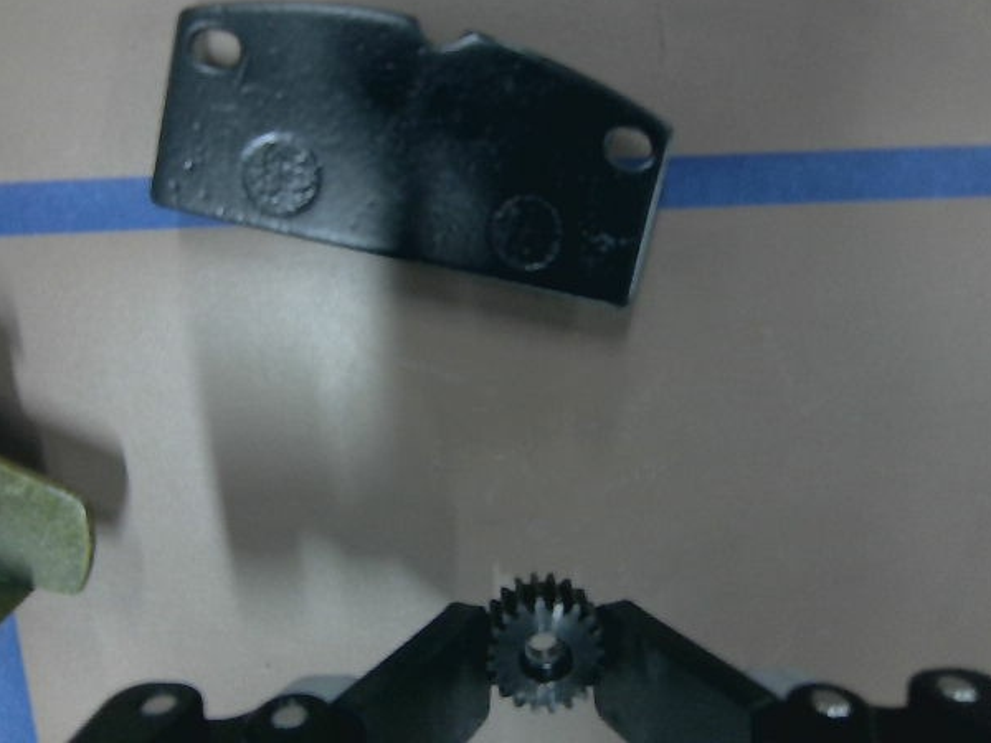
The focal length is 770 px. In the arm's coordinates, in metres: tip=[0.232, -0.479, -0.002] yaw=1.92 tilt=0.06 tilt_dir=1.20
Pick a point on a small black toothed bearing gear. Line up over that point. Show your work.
Small black toothed bearing gear: pixel (544, 661)
Spot straight below the gripper: (533, 610)
Gap right in the image ≈ -0.002 m
Gap up in the image ≈ 0.010 m (as if seen from straight overhead; perspective puts the point's pixel below the landing spot)
Image right, in the arm's axes = (cos(yaw), sin(yaw)) = (cos(1.92), sin(1.92)) = (-0.342, 0.940)
Image up, in the arm's axes = (-sin(yaw), cos(yaw)) = (-0.940, -0.342)
Move = gap right × image right + gap up × image up = -0.002 × (-0.342, 0.940) + 0.010 × (-0.940, -0.342) = (-0.009, -0.005) m
Goal = tip + move = (0.232, -0.479) + (-0.009, -0.005) = (0.223, -0.484) m
Distance to move = √((-0.009)² + (-0.005)²) = 0.010 m
Lined up before the move (within 0.02 m)? 0.010 < 0.02, so yes
